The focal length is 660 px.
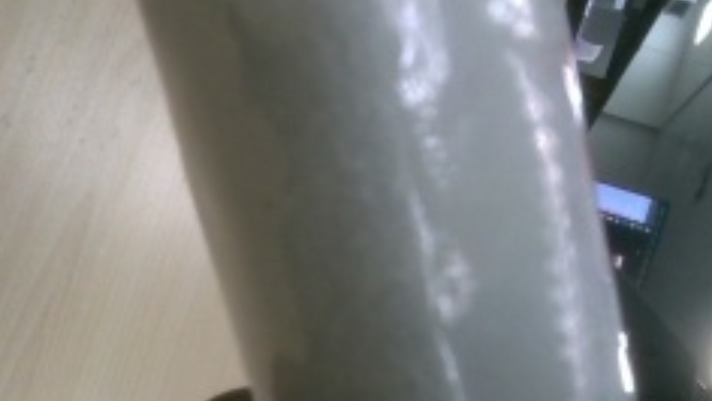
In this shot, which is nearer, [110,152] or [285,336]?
[285,336]

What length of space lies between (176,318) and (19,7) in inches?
8.64

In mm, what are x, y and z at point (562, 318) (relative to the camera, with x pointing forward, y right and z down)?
(59, 19, 11)

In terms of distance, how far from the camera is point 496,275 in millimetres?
57

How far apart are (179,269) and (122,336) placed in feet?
0.179

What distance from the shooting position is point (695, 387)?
7.2 centimetres

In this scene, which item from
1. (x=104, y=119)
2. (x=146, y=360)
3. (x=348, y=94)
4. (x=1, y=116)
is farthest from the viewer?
(x=146, y=360)

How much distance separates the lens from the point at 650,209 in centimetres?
404.3

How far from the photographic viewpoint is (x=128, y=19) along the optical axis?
274 mm

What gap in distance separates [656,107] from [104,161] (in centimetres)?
425.7

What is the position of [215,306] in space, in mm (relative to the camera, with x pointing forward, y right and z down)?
(448, -95, 72)

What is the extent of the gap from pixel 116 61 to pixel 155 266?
12.1 centimetres

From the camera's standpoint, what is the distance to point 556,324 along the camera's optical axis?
5.9 centimetres

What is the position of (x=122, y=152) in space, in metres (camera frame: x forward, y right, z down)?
(0.293, -0.101, -0.020)

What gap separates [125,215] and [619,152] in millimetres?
4154

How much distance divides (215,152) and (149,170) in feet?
0.894

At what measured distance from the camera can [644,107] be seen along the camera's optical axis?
4022 mm

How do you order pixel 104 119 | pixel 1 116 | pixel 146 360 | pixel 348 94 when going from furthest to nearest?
pixel 146 360
pixel 104 119
pixel 1 116
pixel 348 94

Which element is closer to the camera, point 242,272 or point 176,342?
point 242,272

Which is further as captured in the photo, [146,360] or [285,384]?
[146,360]

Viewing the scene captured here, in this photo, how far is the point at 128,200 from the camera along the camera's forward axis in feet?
1.013

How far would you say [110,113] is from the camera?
0.278 meters

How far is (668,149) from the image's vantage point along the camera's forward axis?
4028mm
